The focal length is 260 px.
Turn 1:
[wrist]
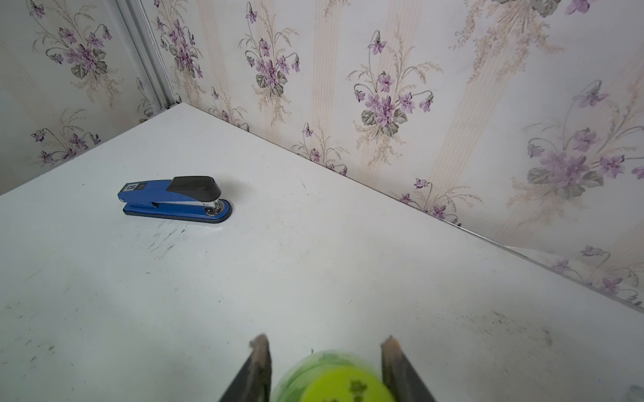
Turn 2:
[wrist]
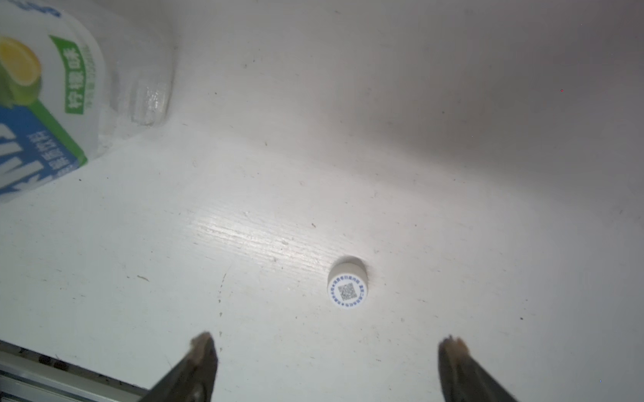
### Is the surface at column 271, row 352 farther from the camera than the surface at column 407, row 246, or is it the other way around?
The surface at column 271, row 352 is more distant.

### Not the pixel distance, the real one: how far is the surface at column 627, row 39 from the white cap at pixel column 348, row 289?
Around 0.212 m, point to point.

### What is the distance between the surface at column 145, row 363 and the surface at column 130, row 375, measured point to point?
Straight line: 0.024 m.

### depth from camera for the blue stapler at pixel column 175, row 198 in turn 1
Approximately 0.361 m.

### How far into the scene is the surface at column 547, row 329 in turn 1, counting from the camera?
0.299 m.

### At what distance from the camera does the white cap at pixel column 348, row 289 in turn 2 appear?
0.186 m or so.

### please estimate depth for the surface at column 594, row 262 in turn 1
0.361 m from the camera.

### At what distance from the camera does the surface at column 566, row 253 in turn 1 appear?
Maybe 0.371 m.

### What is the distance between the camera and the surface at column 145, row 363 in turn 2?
It's about 0.239 m away.

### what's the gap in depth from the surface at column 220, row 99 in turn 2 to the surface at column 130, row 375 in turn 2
Depth difference is 0.072 m.

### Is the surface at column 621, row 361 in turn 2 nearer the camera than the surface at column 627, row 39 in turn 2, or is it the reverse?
That's the surface at column 627, row 39 in turn 2.

